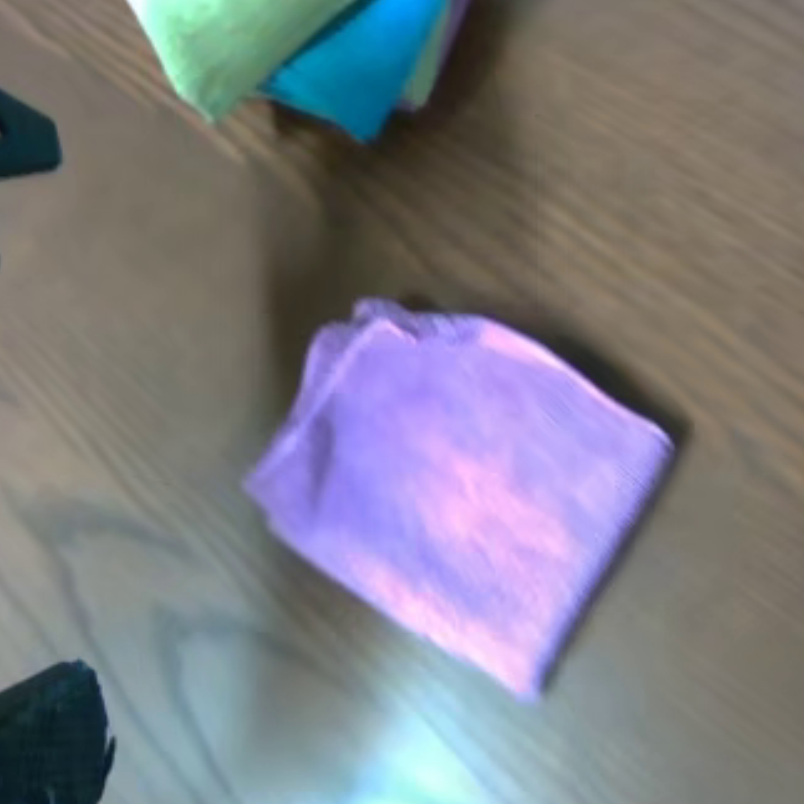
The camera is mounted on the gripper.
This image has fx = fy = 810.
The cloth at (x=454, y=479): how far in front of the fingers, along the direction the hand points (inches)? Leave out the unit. 9.0
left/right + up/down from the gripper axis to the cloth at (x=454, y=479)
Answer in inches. 0.6 left / 3.3 down
